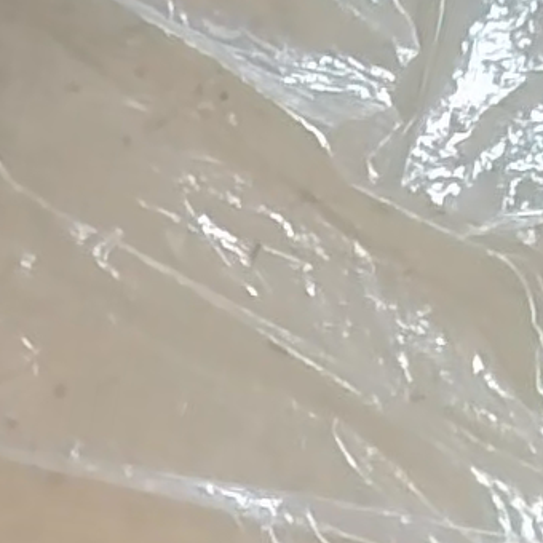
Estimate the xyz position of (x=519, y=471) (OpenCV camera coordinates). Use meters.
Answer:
(0.081, 0.065, 0.331)

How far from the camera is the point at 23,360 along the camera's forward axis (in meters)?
0.360

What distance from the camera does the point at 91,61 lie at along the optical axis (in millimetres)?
452

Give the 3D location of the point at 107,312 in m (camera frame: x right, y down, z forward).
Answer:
(-0.062, 0.015, 0.374)

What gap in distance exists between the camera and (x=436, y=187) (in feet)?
1.322

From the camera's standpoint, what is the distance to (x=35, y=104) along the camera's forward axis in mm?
439

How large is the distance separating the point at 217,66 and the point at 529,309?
175mm

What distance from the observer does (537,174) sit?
1.341 ft

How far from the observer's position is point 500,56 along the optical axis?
45.3 centimetres

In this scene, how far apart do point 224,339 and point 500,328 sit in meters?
0.100

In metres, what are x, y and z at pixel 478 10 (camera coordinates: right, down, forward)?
(0.099, -0.126, 0.472)

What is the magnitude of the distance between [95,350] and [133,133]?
110mm

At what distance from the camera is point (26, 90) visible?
444 mm

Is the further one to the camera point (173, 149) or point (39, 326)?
point (173, 149)

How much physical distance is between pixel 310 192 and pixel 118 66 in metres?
0.117

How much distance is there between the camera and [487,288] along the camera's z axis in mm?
366

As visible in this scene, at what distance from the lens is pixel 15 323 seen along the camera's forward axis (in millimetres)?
369

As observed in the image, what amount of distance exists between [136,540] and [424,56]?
0.827 ft

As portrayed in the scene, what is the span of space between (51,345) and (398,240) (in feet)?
0.449
